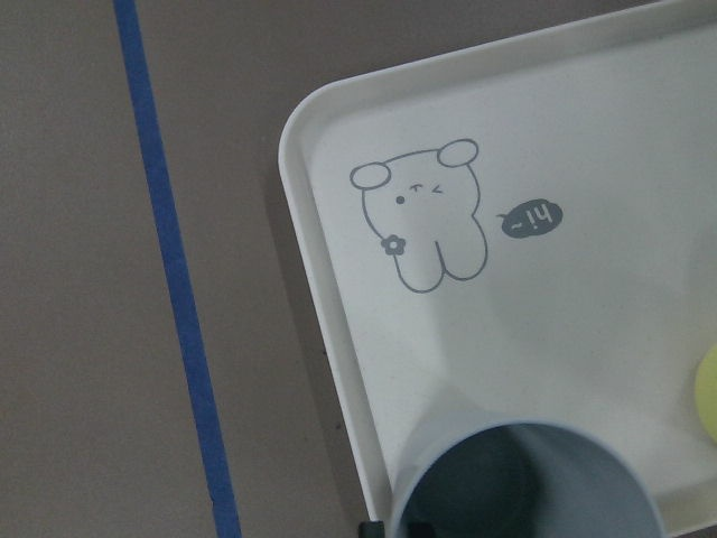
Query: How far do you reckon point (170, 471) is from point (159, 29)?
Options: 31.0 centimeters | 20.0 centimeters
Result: 20.0 centimeters
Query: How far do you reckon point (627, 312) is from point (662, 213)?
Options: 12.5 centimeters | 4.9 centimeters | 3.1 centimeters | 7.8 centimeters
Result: 4.9 centimeters
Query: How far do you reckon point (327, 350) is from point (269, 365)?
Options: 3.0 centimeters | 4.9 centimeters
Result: 3.0 centimeters
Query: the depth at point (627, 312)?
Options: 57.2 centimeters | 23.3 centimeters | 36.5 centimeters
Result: 23.3 centimeters
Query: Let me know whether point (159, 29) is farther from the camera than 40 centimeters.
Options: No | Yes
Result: No
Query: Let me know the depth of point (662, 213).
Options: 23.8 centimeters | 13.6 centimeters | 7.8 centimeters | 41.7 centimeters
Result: 23.8 centimeters
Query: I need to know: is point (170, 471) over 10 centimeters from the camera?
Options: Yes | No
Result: Yes
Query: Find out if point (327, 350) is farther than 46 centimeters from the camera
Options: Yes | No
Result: No
